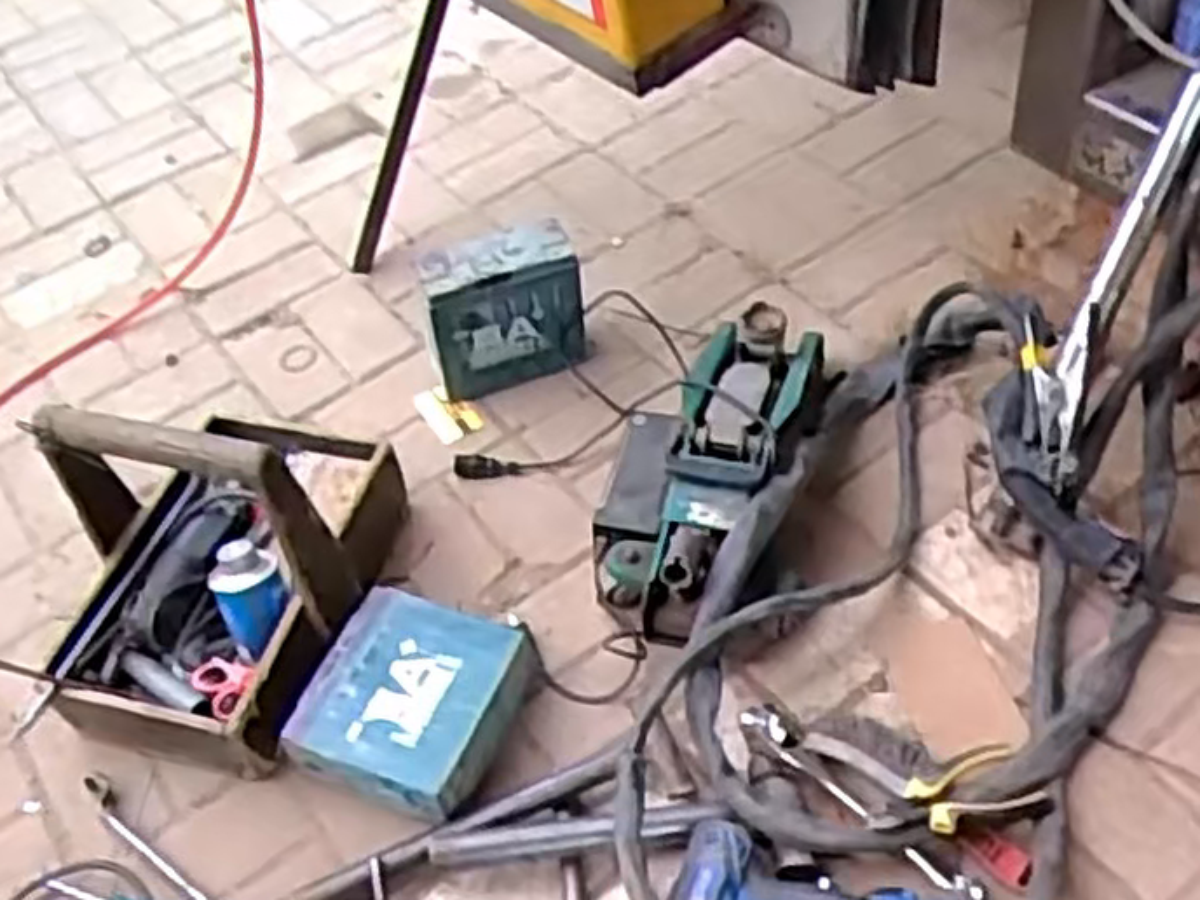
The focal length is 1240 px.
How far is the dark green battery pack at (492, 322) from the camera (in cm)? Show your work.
Edge pixels: (427, 328), (581, 280)
Real span ≈ 18.4 cm
Apparent span = sqrt((581 - 427)^2 + (328 - 280)^2) = 161 px
Distance = focal length * real span / apparent span = 1240 * 18.4 / 161 = 141.7 cm
